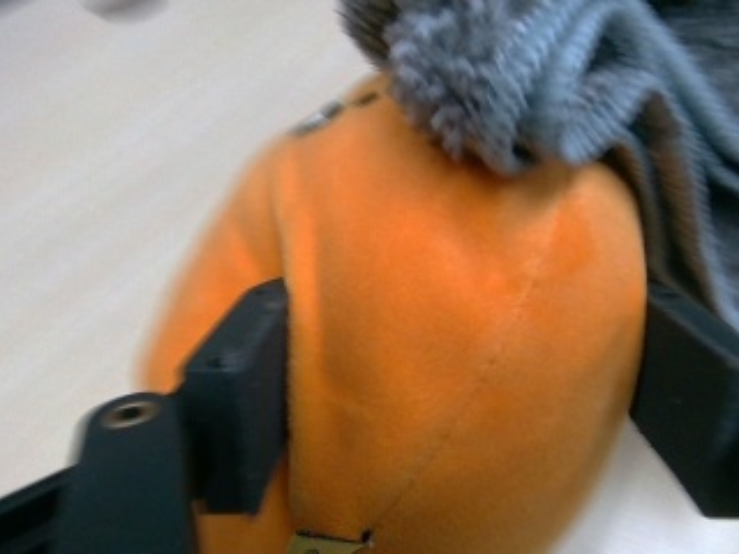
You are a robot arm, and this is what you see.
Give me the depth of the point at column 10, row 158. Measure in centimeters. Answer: 28.2
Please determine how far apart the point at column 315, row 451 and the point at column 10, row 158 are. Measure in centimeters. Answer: 28.5
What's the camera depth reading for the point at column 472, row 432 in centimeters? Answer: 7.5
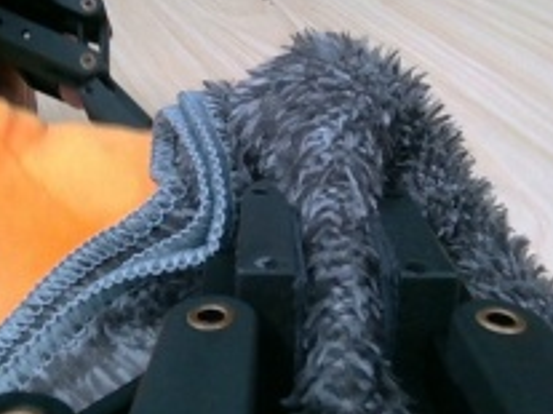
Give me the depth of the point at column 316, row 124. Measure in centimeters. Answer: 10.2
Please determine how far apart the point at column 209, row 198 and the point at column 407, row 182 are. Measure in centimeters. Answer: 4.0
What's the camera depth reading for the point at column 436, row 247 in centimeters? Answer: 8.2
